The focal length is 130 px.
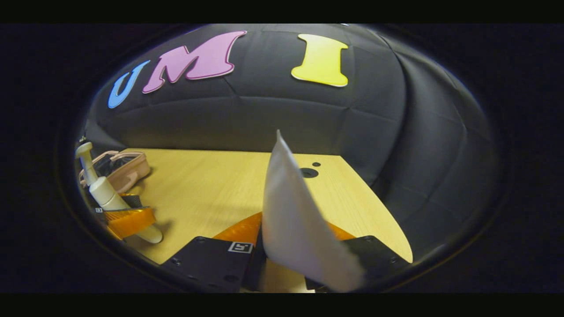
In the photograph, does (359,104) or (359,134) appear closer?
(359,104)

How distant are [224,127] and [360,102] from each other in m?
0.442

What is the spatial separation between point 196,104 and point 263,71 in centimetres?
23.3

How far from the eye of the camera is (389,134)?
0.374 m

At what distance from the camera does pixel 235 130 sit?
14.84 inches

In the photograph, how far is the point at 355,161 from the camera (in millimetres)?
459

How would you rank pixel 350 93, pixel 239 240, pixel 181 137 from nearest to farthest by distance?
pixel 239 240 → pixel 350 93 → pixel 181 137

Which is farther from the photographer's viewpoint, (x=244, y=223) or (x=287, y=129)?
(x=287, y=129)

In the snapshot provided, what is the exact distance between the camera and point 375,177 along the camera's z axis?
1.675ft

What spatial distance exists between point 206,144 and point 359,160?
0.573 meters

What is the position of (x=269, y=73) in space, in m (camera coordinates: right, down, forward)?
(-0.035, -0.291, 0.258)

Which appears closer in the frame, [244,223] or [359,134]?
[244,223]

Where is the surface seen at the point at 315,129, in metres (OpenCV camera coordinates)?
(0.102, -0.136, 0.382)

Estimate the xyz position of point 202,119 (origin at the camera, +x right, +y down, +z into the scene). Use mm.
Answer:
(-252, -181, 335)

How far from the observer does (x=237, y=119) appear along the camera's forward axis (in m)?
0.351

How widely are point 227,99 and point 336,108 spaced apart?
0.320 metres

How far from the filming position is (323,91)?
29.8 centimetres

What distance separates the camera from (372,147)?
0.417m

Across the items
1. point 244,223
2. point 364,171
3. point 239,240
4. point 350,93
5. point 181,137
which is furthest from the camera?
point 364,171

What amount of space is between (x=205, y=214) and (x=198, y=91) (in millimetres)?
386

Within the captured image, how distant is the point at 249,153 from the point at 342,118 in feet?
1.067

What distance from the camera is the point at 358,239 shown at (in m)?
0.066

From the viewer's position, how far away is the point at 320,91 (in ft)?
0.982
